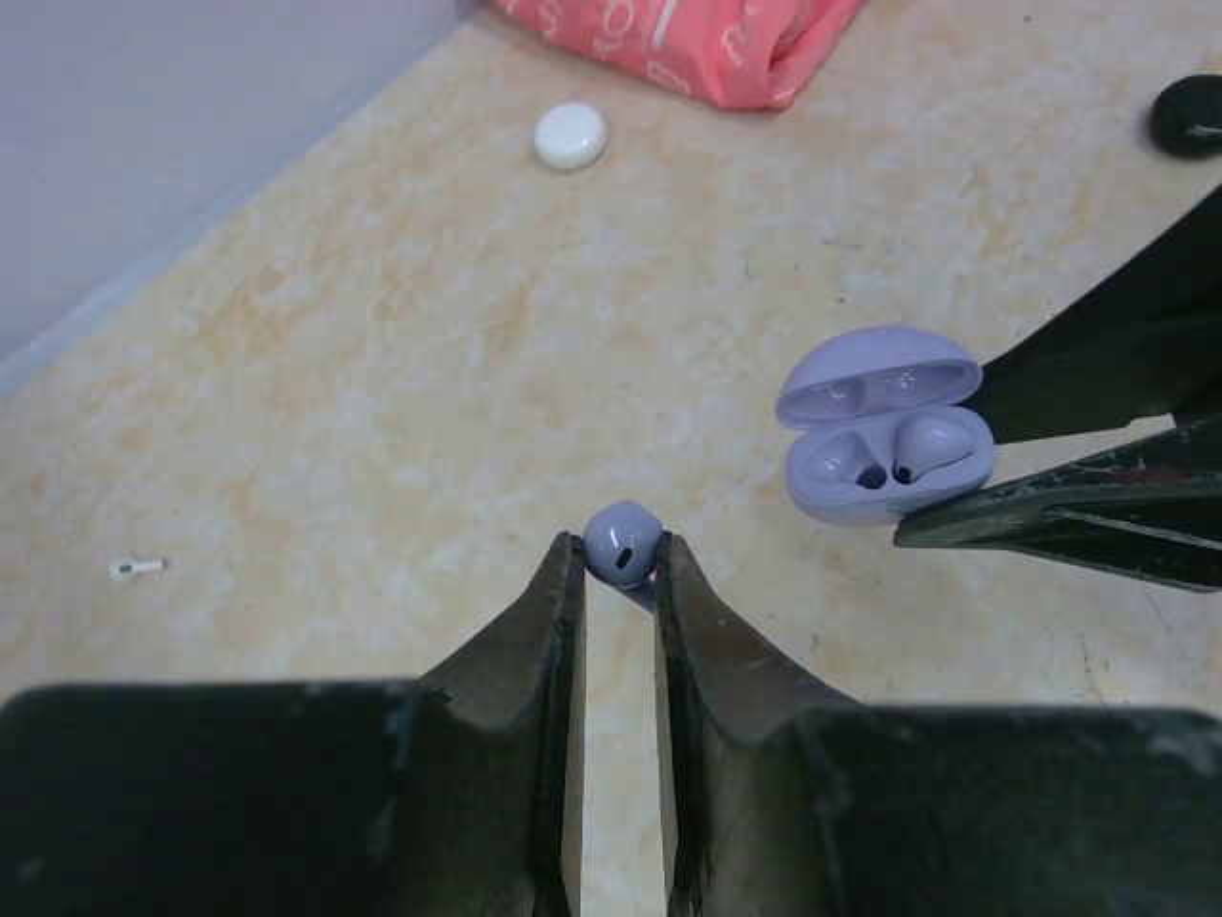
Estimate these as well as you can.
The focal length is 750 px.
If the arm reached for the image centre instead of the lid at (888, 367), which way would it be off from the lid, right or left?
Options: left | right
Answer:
left
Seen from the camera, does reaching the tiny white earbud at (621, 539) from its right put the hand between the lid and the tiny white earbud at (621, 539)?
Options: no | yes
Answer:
yes
